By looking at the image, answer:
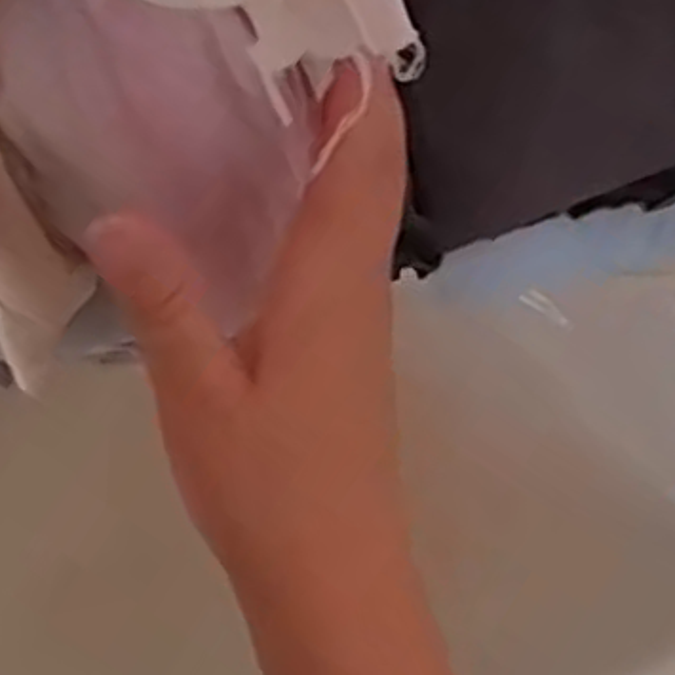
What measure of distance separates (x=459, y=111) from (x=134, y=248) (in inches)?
8.29

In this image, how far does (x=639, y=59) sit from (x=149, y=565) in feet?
0.99

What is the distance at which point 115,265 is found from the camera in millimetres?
263

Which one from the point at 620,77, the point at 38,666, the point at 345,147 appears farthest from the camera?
the point at 38,666

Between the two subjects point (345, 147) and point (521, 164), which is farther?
point (521, 164)

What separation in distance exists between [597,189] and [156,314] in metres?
0.23

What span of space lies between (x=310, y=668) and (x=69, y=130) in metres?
0.15

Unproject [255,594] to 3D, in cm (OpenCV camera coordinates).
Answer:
(-2.1, 6.4, 28.9)

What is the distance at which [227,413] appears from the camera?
284 mm

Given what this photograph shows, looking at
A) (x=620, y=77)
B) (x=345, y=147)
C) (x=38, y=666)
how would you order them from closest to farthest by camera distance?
(x=345, y=147), (x=620, y=77), (x=38, y=666)

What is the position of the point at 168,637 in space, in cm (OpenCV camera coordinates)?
(-7.6, 13.3, 51.2)

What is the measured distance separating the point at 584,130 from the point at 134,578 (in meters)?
0.28

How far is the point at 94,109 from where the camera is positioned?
0.30 meters

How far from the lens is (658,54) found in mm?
430

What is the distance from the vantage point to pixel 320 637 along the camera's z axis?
0.941 ft

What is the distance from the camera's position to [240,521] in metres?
0.29

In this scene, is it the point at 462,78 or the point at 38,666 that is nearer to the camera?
the point at 462,78

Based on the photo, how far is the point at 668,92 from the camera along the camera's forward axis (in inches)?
16.98

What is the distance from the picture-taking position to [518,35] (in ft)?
1.42

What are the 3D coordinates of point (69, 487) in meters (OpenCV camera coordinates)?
(-0.123, 0.068, 0.520)

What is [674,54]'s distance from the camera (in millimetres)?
431

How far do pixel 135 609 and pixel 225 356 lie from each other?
26.8 cm

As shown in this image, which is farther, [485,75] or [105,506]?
[105,506]
